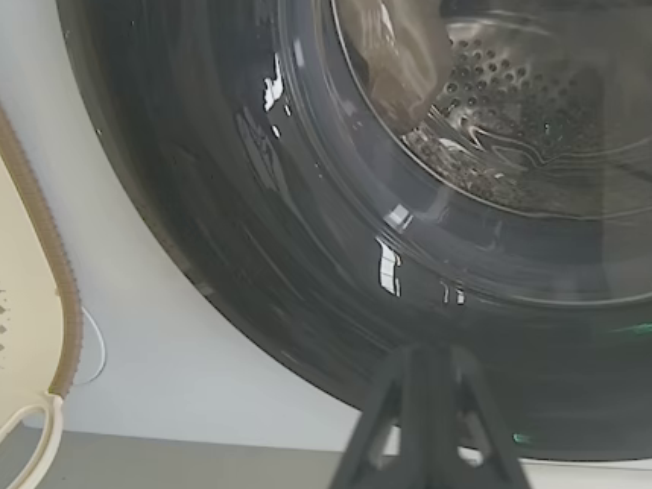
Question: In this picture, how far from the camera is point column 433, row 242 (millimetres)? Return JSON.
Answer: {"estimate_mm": 429}

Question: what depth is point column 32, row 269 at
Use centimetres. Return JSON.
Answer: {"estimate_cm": 50}

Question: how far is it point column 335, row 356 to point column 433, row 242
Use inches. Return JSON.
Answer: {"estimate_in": 3}

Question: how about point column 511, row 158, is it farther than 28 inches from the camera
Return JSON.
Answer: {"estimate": false}

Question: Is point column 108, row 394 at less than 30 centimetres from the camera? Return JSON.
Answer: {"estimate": false}

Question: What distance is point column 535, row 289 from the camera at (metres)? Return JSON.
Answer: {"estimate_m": 0.41}

